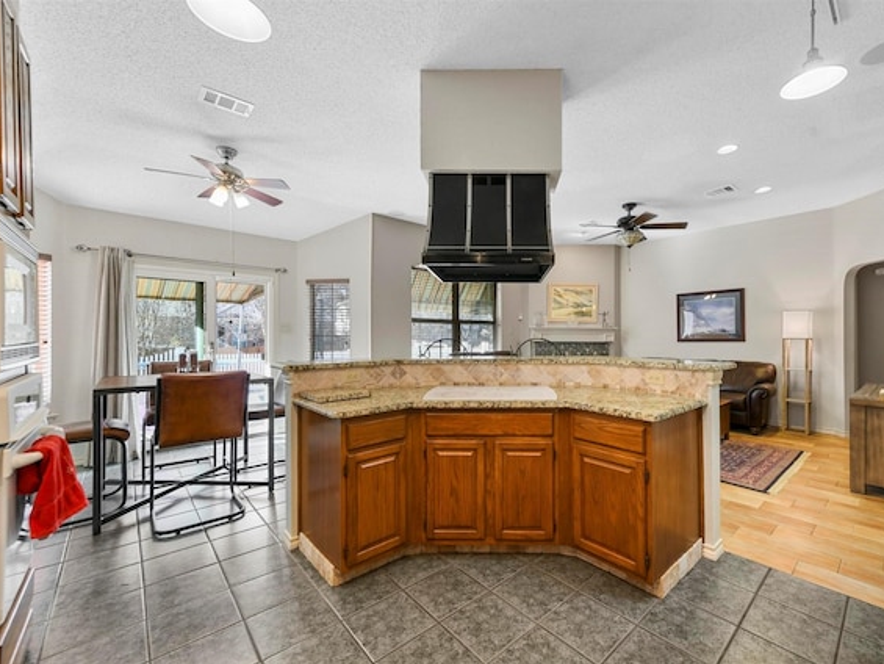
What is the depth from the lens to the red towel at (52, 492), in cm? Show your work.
Edges: (32, 442), (62, 525)
Real span across the line of sight ≈ 28.9 cm
Span in pixels = √((62 - 32)² + (525 - 442)²) = 88 px
Focal length ≈ 400 px
Distance from the camera = focal length · real span / span in pixels = 400 · 28.9 / 88 = 131.4 cm
